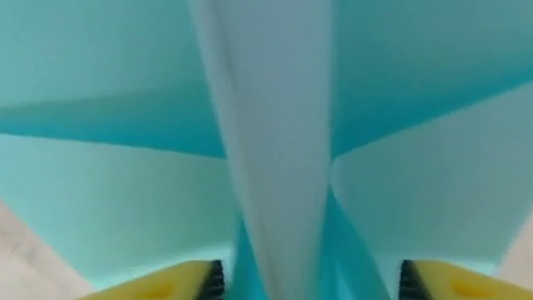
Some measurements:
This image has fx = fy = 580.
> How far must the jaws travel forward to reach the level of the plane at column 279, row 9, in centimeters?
About 2.1 cm, forward only.
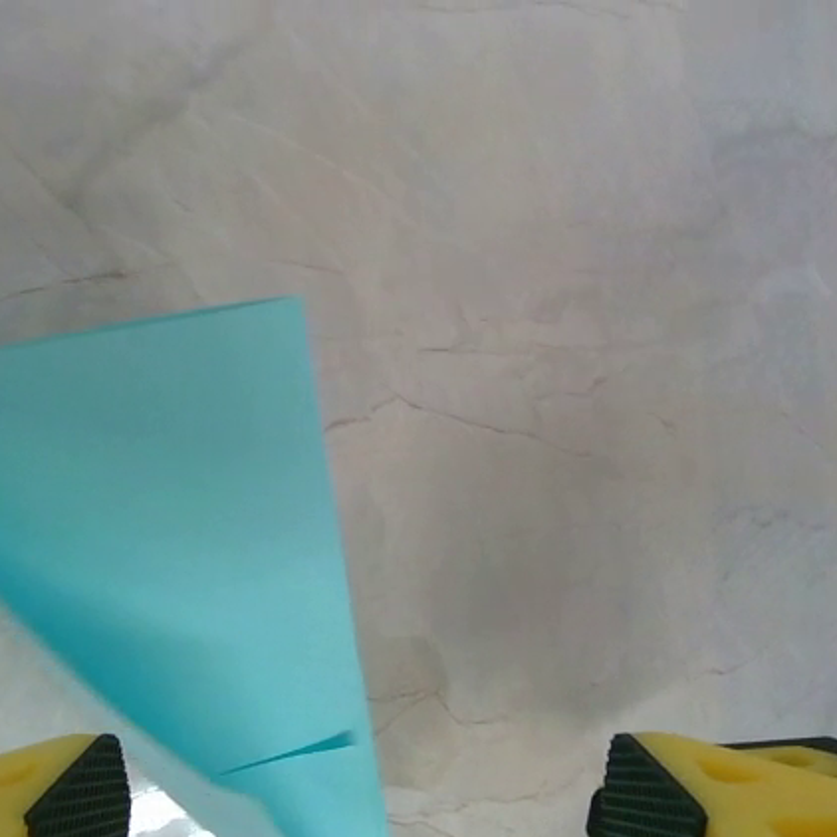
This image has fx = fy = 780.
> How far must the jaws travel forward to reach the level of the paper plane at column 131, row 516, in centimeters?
About 7.7 cm, forward only.
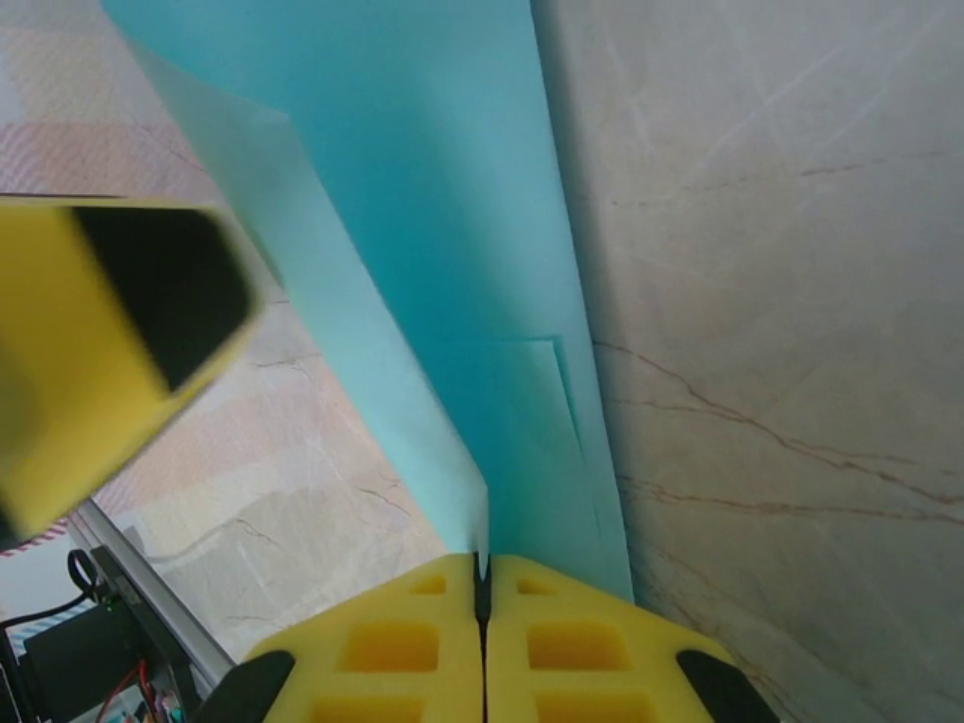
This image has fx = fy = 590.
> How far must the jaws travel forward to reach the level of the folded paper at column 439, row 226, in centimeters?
About 2.3 cm, forward only.
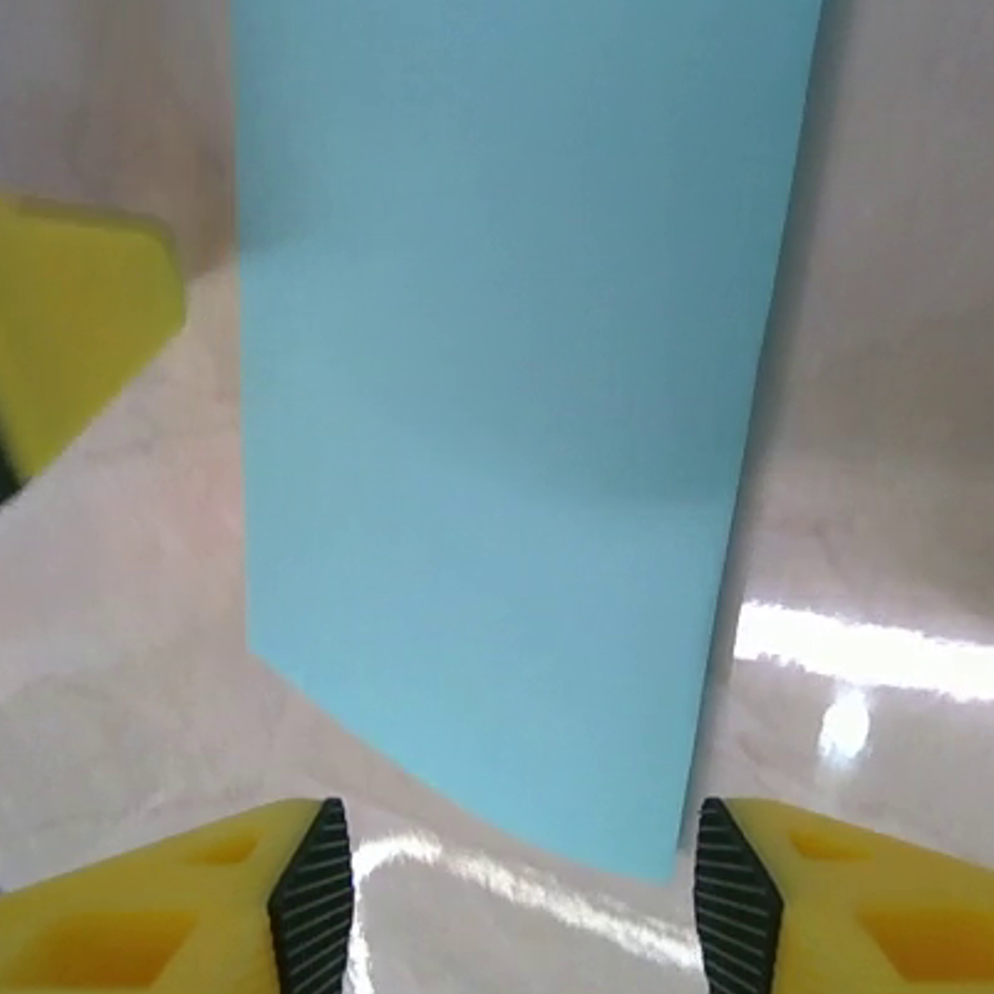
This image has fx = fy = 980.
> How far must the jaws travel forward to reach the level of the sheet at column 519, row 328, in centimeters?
About 6.3 cm, forward only.
